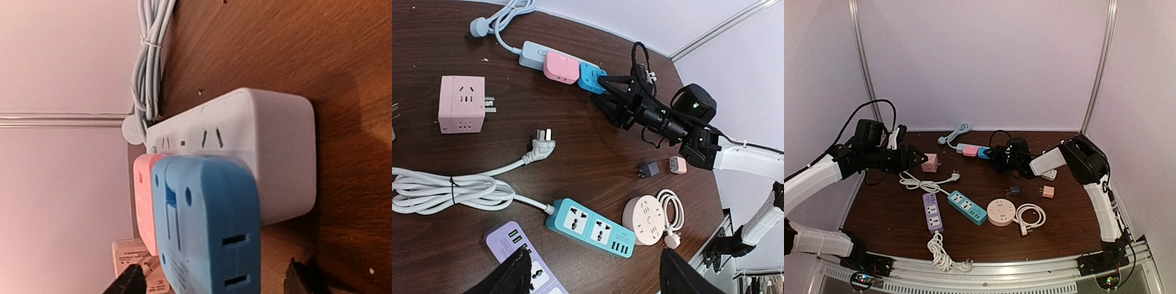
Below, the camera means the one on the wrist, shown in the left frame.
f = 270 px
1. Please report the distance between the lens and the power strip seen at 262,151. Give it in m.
Roughly 0.07 m.
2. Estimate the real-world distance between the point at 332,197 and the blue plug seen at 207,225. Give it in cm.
Straight line: 4 cm.
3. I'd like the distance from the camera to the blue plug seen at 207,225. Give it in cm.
The blue plug seen at 207,225 sits about 7 cm away.
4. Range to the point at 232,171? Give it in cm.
Somewhere near 7 cm.
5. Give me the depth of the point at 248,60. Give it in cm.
It's 13 cm away.
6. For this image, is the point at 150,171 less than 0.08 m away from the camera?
No.
